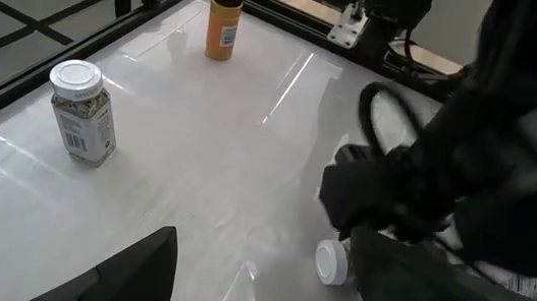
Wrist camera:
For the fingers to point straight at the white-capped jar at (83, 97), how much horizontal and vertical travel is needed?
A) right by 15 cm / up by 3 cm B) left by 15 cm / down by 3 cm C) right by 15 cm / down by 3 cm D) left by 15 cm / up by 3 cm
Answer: D
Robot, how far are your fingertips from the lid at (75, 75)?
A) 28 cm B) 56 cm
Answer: A
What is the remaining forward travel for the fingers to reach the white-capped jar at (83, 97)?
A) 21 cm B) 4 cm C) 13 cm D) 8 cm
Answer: A
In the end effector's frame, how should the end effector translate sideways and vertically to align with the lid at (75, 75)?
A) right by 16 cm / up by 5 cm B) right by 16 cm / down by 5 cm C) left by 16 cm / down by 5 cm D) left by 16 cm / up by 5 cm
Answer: D
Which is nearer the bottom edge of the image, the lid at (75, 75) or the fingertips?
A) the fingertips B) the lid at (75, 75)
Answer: A
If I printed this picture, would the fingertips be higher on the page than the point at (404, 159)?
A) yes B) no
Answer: B
